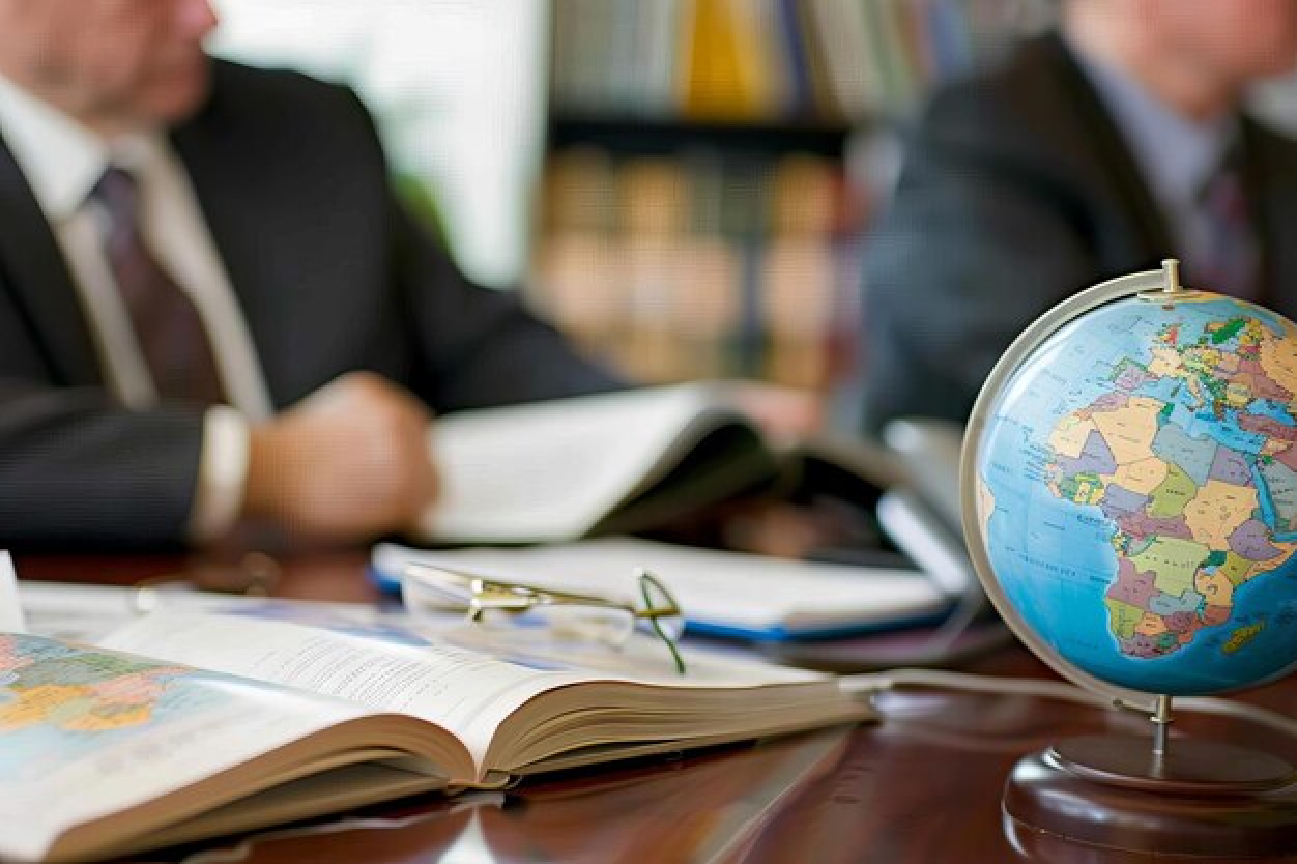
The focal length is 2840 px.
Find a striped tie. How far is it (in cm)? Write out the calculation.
Location: (156, 301)
Opposite edges: (104, 173), (199, 400)
Span in the image = √((199 − 104)² + (400 − 173)²) = 246 px
Real span ≈ 17.9 cm
Depth = focal length × real span ÷ span in the image = 2840 × 17.9 ÷ 246 = 206.7 cm
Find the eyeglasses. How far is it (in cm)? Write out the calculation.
Location: (548, 606)
Opposite edges: (402, 587), (682, 624)
Span in the image = √((682 − 402)² + (624 − 587)²) = 282 px
Real span ≈ 14.4 cm
Depth = focal length × real span ÷ span in the image = 2840 × 14.4 ÷ 282 = 145.0 cm
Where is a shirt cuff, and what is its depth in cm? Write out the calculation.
Location: (220, 475)
Opposite edges: (208, 541), (231, 409)
Span in the image = √((231 − 208)² + (541 − 409)²) = 134 px
Real span ≈ 8.7 cm
Depth = focal length × real span ÷ span in the image = 2840 × 8.7 ÷ 134 = 184.4 cm
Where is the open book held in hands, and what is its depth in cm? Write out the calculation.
Location: (614, 465)
Opposite edges: (444, 477), (883, 461)
Span in the image = √((883 − 444)² + (477 − 461)²) = 439 px
Real span ≈ 30.4 cm
Depth = focal length × real span ÷ span in the image = 2840 × 30.4 ÷ 439 = 196.7 cm
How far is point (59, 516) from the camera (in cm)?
180.7
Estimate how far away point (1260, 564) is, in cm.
127.1
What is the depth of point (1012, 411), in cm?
131.8
